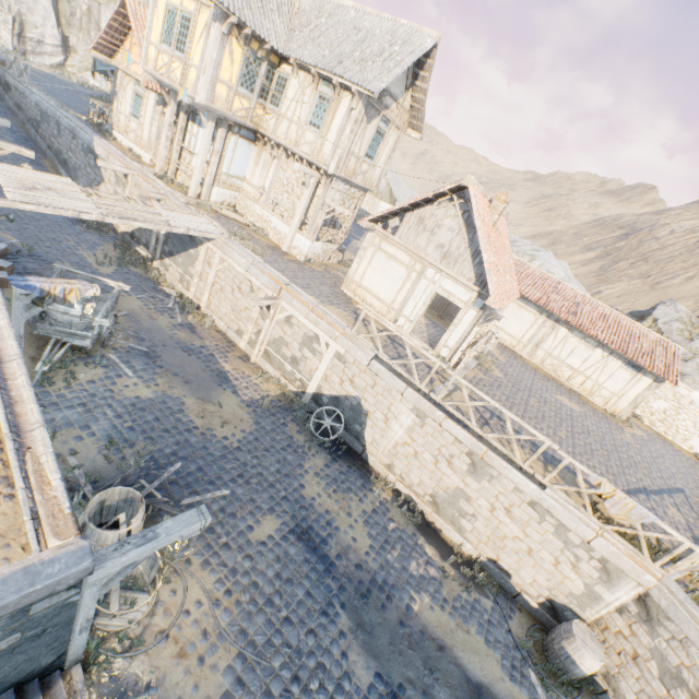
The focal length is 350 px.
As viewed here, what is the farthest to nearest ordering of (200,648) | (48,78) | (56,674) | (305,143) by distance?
(48,78) > (305,143) > (200,648) > (56,674)

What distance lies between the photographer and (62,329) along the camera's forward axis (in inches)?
380

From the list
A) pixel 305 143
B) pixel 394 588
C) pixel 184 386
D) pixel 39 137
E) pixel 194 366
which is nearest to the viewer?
pixel 394 588

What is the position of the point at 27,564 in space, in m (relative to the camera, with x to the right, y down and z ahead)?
(-3.35, 2.23, 3.63)

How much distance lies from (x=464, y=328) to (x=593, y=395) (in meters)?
11.5

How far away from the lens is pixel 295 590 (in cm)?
774

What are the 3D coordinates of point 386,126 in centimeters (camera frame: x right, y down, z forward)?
(160, -979, 1531)

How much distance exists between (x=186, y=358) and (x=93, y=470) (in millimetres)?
5040

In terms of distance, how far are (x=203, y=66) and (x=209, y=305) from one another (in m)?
8.84

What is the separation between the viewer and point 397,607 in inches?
332

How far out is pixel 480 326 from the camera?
498 inches

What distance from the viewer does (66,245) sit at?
48.4 ft

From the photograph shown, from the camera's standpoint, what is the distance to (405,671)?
741cm

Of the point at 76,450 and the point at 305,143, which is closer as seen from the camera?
the point at 76,450

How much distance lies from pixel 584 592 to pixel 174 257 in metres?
18.8

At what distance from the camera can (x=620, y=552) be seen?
342 inches

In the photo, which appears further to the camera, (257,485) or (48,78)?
(48,78)

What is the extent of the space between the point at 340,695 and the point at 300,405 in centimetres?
790

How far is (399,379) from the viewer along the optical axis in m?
11.0

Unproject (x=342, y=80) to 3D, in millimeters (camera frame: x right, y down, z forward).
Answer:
(-267, -10134, 13156)

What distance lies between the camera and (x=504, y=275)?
14383 millimetres

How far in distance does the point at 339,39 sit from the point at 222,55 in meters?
4.70

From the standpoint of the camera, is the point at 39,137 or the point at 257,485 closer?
the point at 257,485
